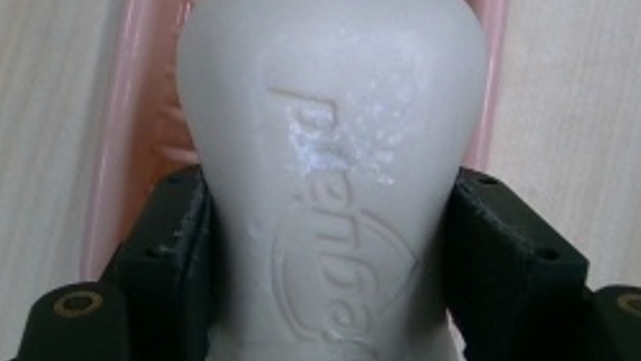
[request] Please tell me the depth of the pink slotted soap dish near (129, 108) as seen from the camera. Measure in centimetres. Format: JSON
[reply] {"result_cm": 12.3}
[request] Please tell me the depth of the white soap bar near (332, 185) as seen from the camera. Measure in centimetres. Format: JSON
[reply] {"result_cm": 7.8}
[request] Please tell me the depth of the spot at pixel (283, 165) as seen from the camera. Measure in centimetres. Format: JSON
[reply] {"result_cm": 7.7}
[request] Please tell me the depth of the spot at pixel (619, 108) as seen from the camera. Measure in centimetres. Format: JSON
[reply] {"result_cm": 16.1}
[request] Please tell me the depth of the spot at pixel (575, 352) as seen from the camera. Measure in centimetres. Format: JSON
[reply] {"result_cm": 7.2}
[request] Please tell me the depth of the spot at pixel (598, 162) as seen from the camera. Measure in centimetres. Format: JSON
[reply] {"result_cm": 16.0}
